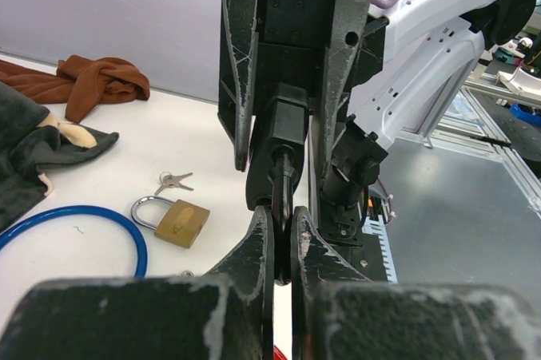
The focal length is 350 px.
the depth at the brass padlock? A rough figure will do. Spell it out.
Eighteen inches
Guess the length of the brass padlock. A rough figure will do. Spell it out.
Four inches
